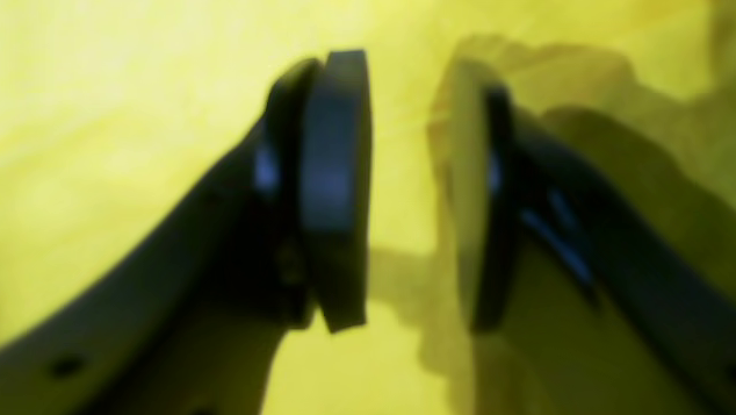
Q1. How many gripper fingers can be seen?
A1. Two gripper fingers.

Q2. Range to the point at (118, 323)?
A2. 6.6 cm

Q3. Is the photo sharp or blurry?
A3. Blurry.

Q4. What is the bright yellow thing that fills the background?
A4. It is a yellow surface that looks like slightly wrinkled fabric.

